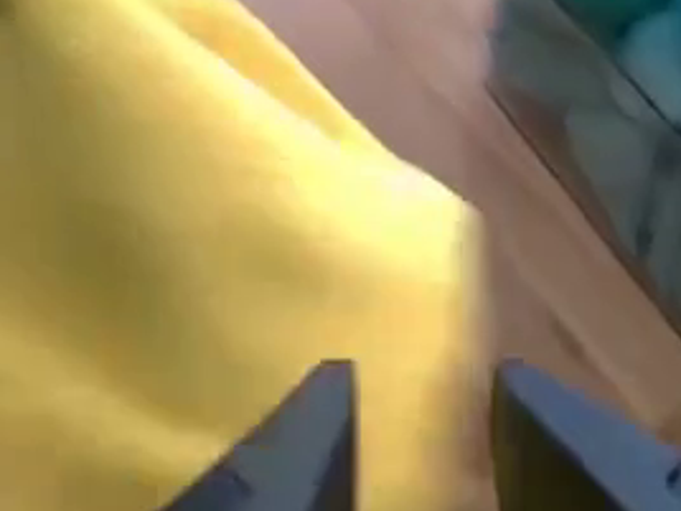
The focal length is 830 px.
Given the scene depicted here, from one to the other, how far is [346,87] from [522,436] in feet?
1.065

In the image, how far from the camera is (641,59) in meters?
0.271

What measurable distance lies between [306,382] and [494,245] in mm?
258

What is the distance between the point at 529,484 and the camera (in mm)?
87

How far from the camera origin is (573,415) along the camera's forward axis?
0.284 feet

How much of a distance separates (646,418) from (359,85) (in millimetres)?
199

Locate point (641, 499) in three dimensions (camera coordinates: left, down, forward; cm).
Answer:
(-2.5, 2.0, 6.8)

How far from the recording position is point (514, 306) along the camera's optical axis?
328 millimetres

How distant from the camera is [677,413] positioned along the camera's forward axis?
0.303 metres

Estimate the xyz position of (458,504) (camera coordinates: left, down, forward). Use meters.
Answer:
(-0.041, 0.086, 0.284)

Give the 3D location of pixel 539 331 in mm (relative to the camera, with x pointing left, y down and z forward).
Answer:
(-78, 30, 322)

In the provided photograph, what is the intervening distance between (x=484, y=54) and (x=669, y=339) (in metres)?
0.171

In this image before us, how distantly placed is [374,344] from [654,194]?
198mm

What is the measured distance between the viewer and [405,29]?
421 millimetres

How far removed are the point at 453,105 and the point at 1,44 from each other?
286 mm

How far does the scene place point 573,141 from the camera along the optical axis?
34.7 centimetres

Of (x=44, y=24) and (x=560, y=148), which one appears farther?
(x=560, y=148)

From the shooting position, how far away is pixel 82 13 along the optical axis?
123 mm

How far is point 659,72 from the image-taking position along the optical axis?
266 mm
